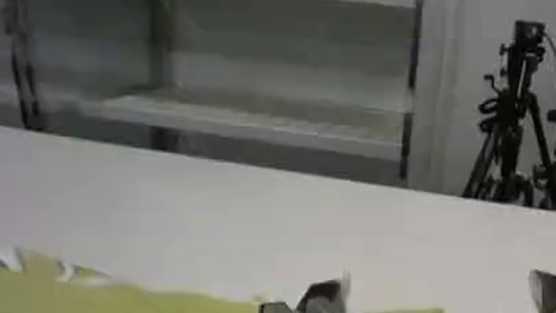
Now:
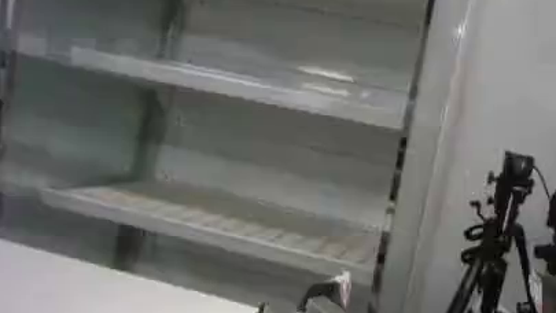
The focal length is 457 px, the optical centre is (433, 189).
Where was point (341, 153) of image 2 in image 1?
[351, 40]
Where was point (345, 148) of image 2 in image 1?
[354, 35]
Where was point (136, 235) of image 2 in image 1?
[169, 140]
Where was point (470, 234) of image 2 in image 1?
[485, 107]
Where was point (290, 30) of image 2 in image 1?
out of view
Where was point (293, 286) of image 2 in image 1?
[323, 173]
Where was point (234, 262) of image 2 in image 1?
[265, 157]
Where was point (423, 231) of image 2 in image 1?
[439, 111]
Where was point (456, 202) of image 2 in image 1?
[468, 79]
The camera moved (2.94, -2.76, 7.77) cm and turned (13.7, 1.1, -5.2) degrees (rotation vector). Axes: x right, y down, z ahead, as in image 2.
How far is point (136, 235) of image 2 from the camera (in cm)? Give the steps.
Same point in image 1: (169, 140)
Lens distortion: small
Without the rotation = (169, 140) rotated by (-13.7, -1.1, 5.2) degrees = (159, 225)
Shift in x = 159 - 136 = 23 px
Pixels from centre = 159 - 433 = -274 px
Depth = (focal length * move right - pixels from centre * move ahead) / shift = (457 * 2.94 - (-274) * 7.77) / 23 = (1343.58 - (-2128.98)) / 23 = 3472.56 / 23 = 151.0 cm
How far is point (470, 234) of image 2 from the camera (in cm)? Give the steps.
Same point in image 1: (485, 107)
Lens distortion: small
Without the rotation = (485, 107) rotated by (-13.7, -1.1, 5.2) degrees = (478, 222)
Shift in y = 222 - 234 = -12 px
Pixels from centre = 222 - 189 = 33 px
Depth = (focal length * move down - pixels from centre * move ahead) / shift = (457 * (-2.76) - 33 * 7.77) / (-12) = (-1261.32 - 256.41) / (-12) = -1517.73 / (-12) = 126.5 cm
